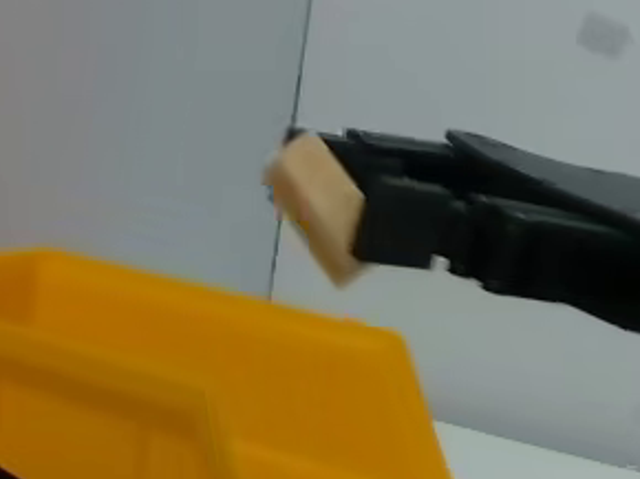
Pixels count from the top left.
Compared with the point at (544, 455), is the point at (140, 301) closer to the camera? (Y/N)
Y.
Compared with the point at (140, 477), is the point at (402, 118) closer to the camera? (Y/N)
N.
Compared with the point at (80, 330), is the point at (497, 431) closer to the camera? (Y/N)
N.
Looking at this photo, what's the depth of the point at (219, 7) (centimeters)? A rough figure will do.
80 centimetres or so.
